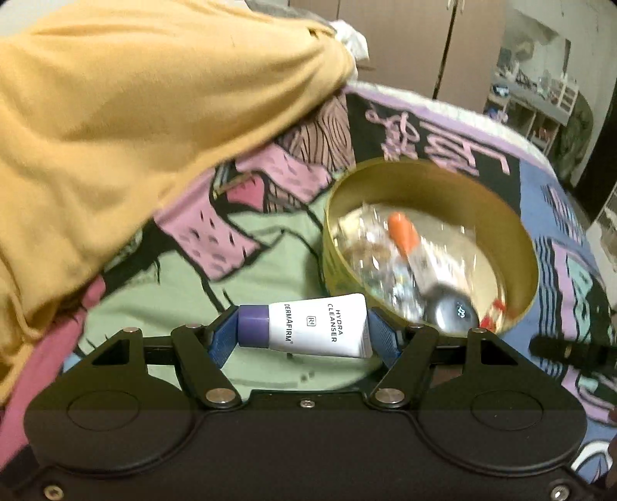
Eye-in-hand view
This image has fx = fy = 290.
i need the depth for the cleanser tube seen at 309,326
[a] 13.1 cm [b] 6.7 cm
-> a
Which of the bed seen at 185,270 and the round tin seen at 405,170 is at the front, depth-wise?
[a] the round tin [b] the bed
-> b
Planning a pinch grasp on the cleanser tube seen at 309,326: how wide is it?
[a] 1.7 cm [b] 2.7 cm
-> b
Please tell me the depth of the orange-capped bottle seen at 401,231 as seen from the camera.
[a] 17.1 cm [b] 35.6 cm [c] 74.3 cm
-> b
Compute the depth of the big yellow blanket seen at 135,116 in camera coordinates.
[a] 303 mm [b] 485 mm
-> a
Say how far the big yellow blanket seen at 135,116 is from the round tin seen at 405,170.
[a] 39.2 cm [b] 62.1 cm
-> a
